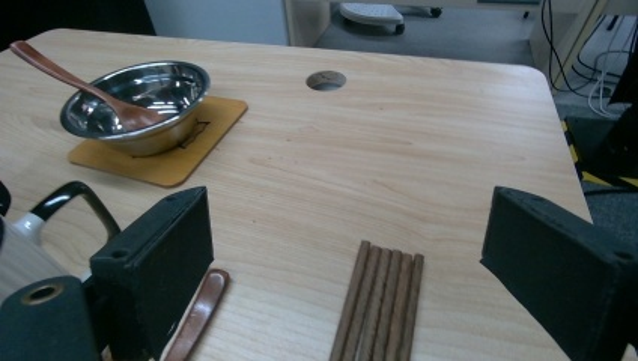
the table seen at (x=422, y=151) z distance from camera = 30 cm
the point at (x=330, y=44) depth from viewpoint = 183 cm
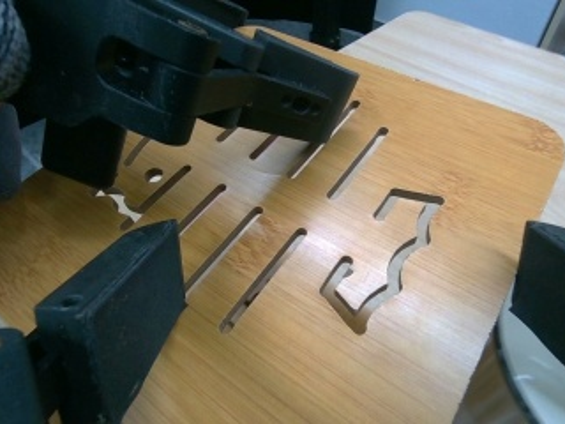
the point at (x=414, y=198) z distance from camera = 10 cm
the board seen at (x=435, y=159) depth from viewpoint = 10 cm
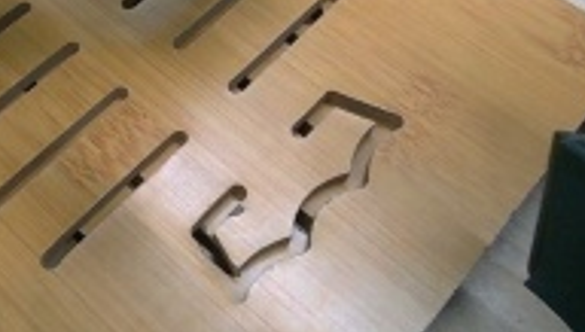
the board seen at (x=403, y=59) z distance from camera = 14 cm
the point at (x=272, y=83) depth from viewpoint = 13 cm
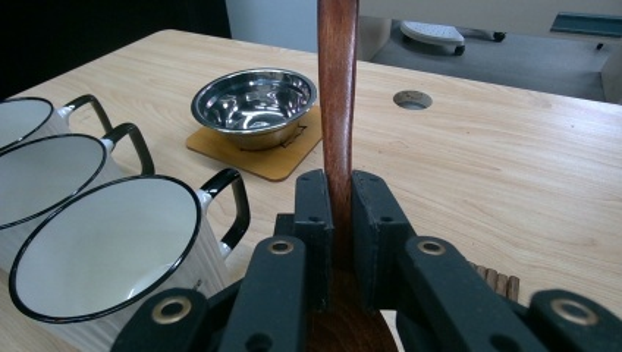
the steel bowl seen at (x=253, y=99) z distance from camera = 39 cm
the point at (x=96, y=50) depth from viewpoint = 137 cm
